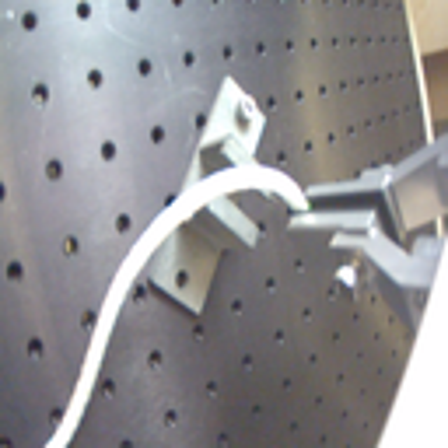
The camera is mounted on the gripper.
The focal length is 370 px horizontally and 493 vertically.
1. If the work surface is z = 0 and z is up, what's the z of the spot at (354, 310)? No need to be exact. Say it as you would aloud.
Zero centimetres.
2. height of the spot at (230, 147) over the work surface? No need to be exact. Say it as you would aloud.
Three centimetres.
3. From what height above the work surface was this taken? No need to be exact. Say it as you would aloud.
Fifteen centimetres.
